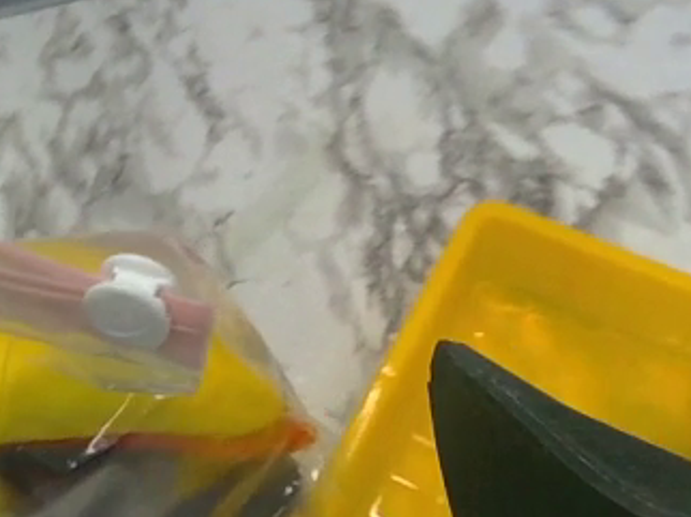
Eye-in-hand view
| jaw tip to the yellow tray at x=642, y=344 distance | 15.6in |
